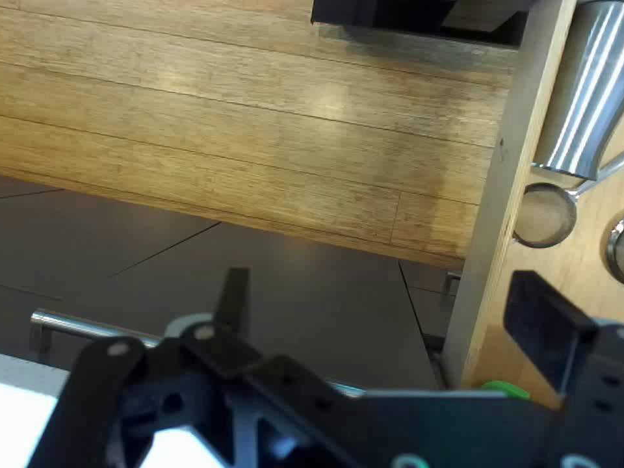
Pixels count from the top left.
I want to know how far the metal cup at (602, 84) is from the camera. Measure in m. Format: JSON
Answer:
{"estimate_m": 0.48}
I want to know how far the point at (604, 219) is from the camera. Measure in m. Format: JSON
Answer:
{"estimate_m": 0.56}
I want to know how far the point at (435, 270) is from the camera. Measure in m. Format: JSON
Answer:
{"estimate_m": 1.06}
I want to know how far the point at (34, 100) is from the camera. Measure in m. Format: JSON
Answer:
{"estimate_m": 1.25}
I want to know how far the point at (394, 141) is from the camera. Measure in m. Format: JSON
Answer:
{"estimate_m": 1.17}
